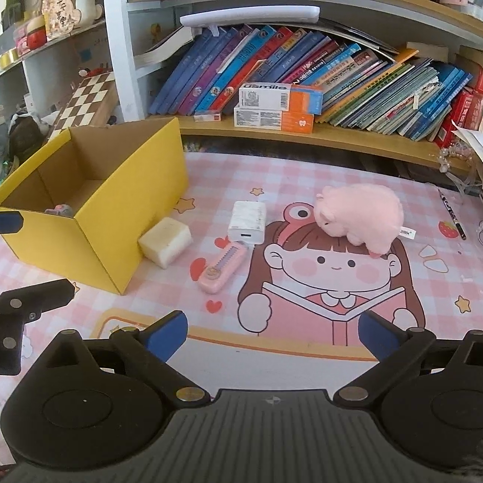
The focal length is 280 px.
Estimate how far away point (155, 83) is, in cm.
49.4
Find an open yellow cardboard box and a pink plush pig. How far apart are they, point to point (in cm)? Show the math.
Open yellow cardboard box: at (131, 207), depth: about 27.6 cm
Pink plush pig: at (359, 217), depth: about 30.0 cm
Gap in the image plane: about 25.3 cm
Depth gap = 30.0 - 27.6 = 2.4 cm
Straight-line distance = sqrt(gap in the image plane^2 + depth gap^2) = sqrt(25.3^2 + 2.4^2) = 25.4 cm
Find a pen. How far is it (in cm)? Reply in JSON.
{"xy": [451, 215], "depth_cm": 38.7}
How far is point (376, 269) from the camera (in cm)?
31.5
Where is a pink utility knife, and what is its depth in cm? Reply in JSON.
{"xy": [221, 269], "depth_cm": 29.2}
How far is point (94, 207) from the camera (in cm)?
21.6
